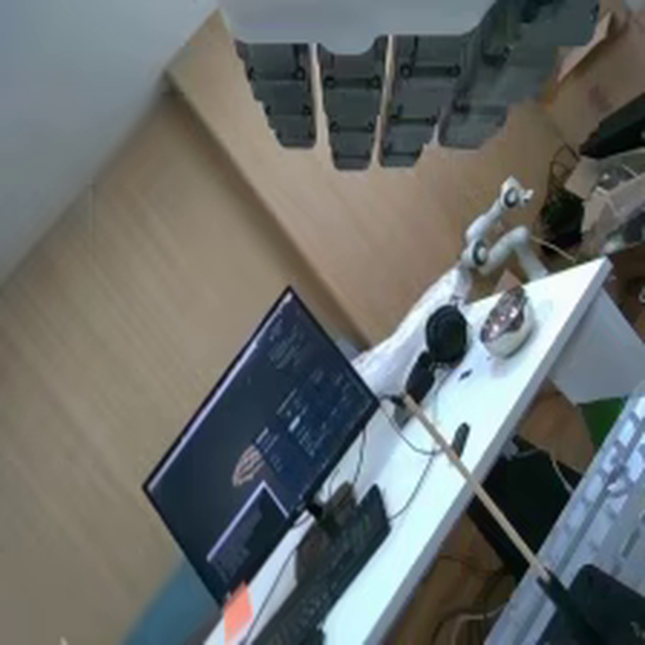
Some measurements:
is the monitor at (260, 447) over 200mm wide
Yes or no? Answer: yes
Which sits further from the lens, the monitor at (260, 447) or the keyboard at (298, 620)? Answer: the monitor
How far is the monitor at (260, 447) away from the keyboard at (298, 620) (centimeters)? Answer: Close to 31.0cm.
